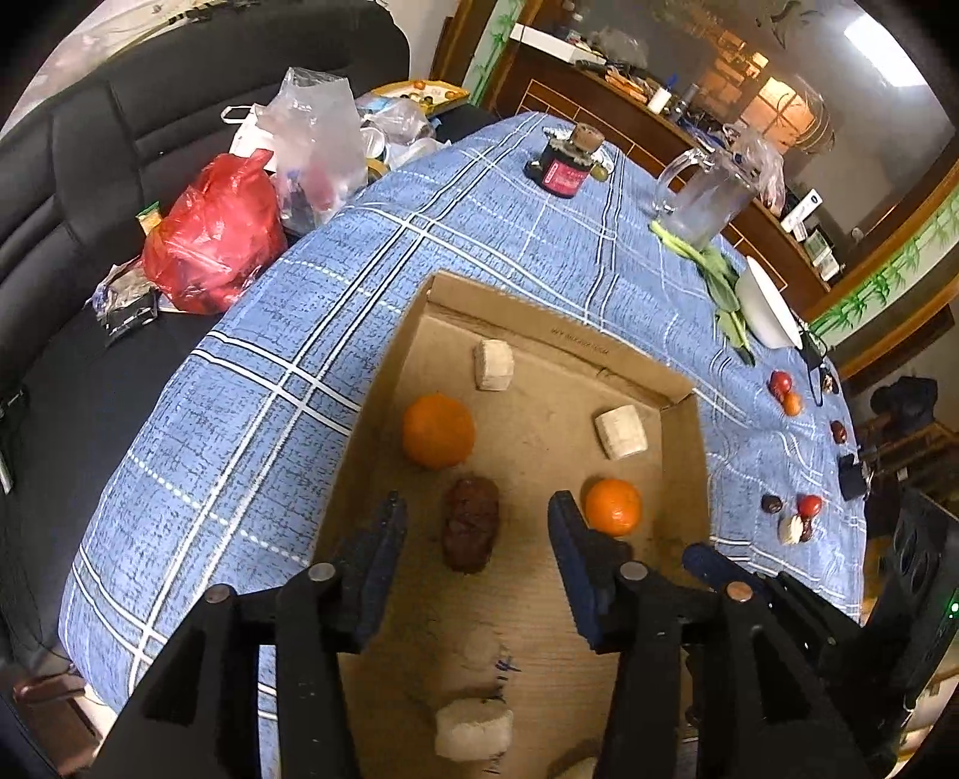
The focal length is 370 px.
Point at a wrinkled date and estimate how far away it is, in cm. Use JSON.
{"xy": [471, 531], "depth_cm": 15.3}
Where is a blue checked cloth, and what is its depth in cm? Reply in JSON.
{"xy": [252, 384], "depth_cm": 16.4}
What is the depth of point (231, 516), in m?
0.137
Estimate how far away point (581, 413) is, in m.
0.234
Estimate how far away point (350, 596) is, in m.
0.070
